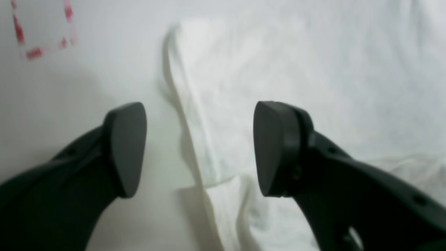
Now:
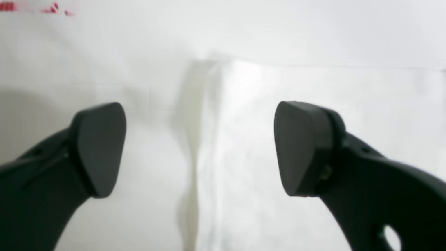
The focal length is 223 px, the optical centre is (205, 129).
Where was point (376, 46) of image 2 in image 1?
out of view
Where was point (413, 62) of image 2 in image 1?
out of view
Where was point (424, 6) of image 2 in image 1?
out of view
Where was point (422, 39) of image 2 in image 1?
out of view
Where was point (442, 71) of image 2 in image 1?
out of view
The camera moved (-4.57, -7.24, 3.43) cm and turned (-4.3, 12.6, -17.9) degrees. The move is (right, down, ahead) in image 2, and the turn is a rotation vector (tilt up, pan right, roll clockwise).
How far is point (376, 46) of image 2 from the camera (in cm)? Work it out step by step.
Same point in image 1: out of view, so can't triangulate
Depth ≈ 18.6 cm
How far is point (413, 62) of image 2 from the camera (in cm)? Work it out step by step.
Same point in image 1: out of view, so can't triangulate
Depth ≈ 18.3 cm
